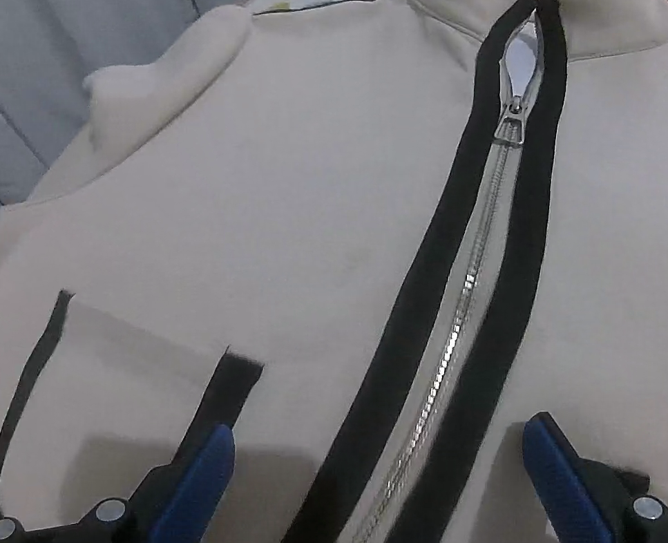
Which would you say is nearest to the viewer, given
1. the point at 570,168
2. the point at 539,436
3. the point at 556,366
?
the point at 539,436

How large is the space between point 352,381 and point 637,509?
0.087m

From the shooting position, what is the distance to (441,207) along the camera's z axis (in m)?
0.159

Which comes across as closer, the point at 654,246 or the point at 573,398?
the point at 573,398

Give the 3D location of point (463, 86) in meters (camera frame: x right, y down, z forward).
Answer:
(0.066, -0.100, 0.205)

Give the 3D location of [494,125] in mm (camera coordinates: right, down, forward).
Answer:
(73, -70, 181)

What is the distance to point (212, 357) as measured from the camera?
0.140 metres

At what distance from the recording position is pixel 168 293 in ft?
0.533

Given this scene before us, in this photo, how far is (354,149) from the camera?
0.188 metres

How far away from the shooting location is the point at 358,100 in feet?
0.689

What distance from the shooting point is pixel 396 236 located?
15.5cm

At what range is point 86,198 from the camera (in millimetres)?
217

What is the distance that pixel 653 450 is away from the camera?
0.300 feet

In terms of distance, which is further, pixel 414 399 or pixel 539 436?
pixel 414 399

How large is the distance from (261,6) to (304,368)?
334mm

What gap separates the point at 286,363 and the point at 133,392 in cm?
6.2

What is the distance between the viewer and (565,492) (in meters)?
0.073

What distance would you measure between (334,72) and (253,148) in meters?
0.075

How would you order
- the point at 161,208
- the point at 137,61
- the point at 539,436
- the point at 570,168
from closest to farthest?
the point at 539,436, the point at 570,168, the point at 161,208, the point at 137,61

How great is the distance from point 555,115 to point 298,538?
0.682 ft

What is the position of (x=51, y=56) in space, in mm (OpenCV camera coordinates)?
(-876, -674, 972)

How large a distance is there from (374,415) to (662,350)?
0.319 feet
